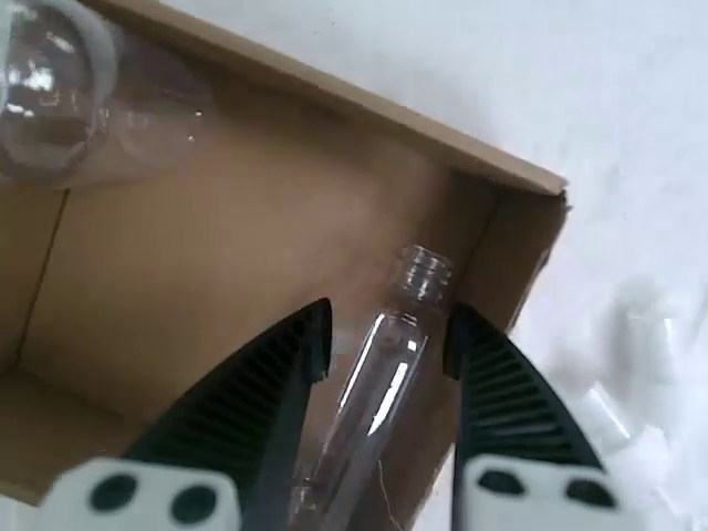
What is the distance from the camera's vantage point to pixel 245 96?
182 mm

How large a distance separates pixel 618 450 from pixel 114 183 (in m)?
0.212

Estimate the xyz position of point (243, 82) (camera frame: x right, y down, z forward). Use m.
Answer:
(-0.043, -0.066, 0.180)

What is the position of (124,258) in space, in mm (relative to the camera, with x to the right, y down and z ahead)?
(-91, -3, 190)

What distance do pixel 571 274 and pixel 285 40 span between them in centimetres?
14.1

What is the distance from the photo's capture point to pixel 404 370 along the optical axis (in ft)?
0.628

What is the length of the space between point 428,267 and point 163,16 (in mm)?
119

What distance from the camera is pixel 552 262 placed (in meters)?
0.198

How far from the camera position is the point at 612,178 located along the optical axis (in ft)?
0.634

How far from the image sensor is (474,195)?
18.9 centimetres

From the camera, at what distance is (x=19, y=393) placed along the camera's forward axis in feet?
0.595

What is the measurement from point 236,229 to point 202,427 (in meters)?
0.110

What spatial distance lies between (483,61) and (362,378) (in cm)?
12.8

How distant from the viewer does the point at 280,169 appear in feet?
0.613

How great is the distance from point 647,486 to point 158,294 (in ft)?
0.677

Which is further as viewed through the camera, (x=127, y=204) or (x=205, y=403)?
(x=127, y=204)

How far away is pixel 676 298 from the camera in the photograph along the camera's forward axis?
199mm

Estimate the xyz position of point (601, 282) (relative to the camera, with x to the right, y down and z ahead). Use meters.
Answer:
(0.095, 0.007, 0.200)

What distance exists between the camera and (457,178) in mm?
188

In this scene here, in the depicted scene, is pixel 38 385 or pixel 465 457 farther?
pixel 38 385

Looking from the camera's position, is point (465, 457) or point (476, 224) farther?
point (476, 224)
